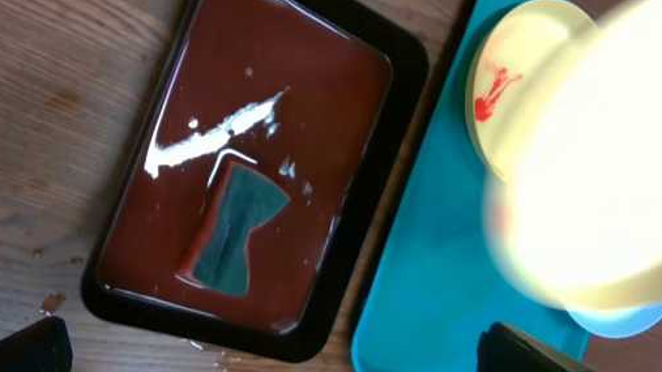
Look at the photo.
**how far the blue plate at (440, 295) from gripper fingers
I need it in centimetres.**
around 36.4 cm

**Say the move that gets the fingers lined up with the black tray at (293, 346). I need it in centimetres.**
right 1.4 cm and down 19.5 cm

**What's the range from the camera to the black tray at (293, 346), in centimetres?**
around 34.8 cm

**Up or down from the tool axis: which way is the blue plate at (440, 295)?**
down

